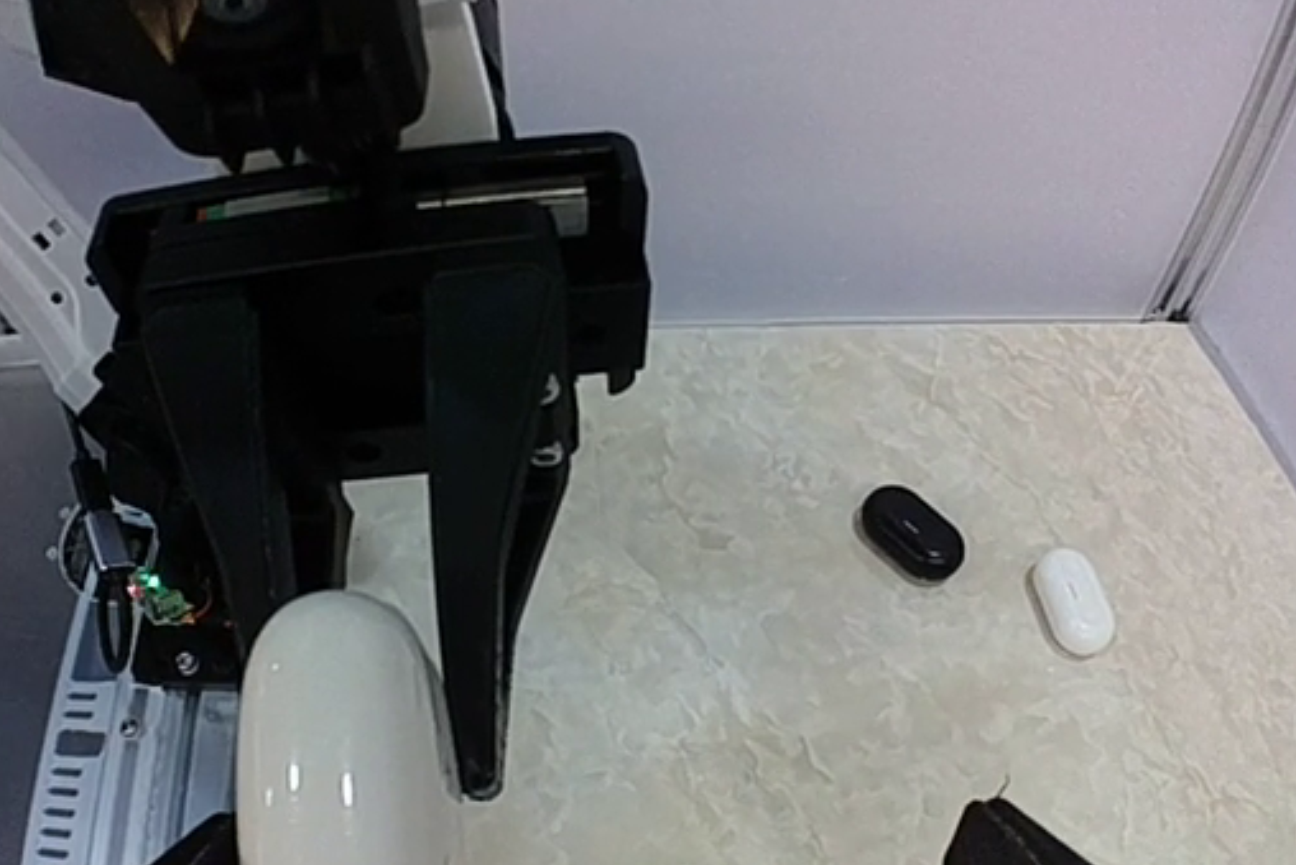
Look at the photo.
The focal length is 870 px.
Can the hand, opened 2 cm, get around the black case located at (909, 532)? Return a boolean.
false

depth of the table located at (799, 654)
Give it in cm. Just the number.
43.0

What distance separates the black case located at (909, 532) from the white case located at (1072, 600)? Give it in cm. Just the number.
10.4

